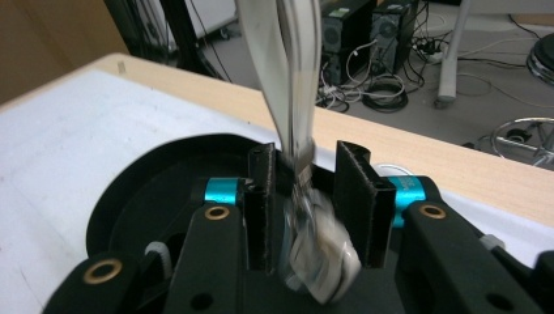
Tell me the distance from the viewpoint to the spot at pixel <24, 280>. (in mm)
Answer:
The camera is 224 millimeters from the spot at pixel <24, 280>.
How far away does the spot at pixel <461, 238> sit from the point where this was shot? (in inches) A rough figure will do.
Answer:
2 inches, roughly.
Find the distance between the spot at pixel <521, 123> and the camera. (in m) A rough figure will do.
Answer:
Looks like 1.19 meters.
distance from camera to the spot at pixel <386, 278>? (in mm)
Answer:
I'd say 186 millimeters.
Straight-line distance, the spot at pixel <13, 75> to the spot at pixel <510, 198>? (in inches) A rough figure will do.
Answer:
About 81 inches apart.
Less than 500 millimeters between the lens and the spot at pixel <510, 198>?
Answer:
Yes
